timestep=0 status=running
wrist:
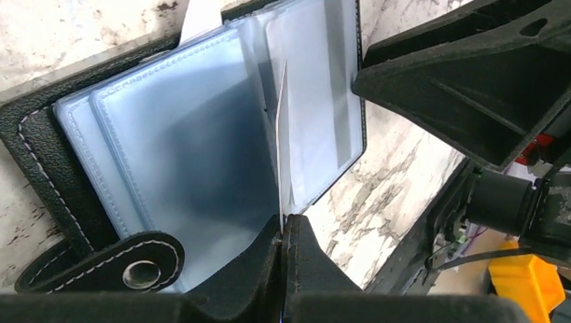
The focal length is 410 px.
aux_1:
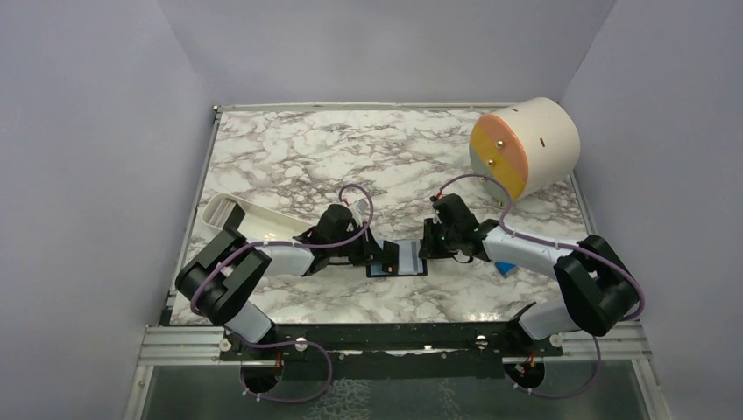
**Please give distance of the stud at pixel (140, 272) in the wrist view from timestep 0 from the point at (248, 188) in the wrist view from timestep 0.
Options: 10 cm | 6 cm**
6 cm

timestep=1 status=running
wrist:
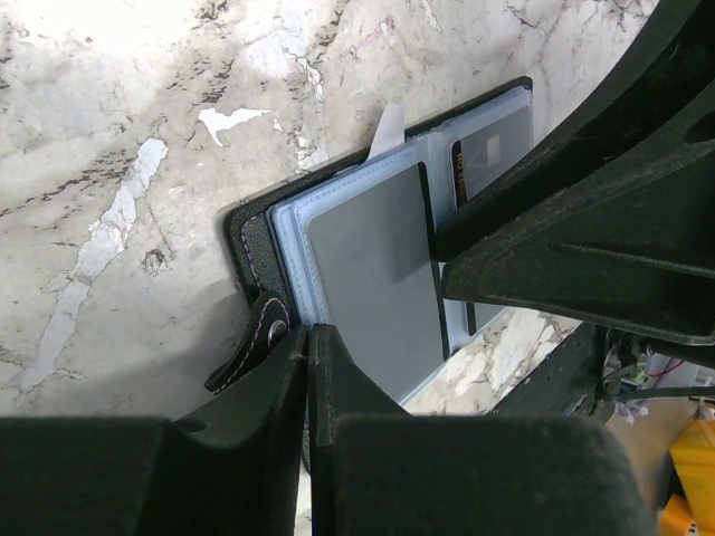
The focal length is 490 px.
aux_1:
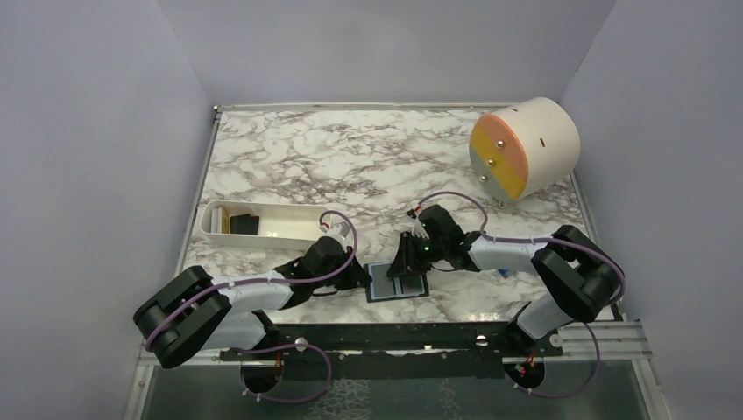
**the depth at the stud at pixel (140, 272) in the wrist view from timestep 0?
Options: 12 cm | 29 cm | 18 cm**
12 cm

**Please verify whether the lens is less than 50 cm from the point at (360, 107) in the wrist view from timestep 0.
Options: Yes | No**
Yes

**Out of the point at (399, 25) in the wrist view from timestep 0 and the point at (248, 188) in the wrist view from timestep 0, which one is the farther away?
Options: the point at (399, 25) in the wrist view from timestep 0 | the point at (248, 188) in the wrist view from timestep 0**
the point at (399, 25) in the wrist view from timestep 0

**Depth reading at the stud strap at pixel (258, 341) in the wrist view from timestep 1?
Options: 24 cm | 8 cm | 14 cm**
14 cm

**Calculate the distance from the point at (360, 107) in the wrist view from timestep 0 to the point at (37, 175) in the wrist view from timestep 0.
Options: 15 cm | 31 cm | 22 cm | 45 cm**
15 cm

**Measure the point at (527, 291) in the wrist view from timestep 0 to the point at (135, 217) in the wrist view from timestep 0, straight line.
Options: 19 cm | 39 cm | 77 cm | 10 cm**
77 cm

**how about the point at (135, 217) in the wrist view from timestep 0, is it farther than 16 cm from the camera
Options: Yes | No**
No

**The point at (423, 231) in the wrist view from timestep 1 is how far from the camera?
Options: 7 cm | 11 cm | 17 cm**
17 cm

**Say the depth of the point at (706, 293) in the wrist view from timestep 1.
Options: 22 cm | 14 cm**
14 cm

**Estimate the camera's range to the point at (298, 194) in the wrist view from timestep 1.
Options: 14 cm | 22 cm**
14 cm

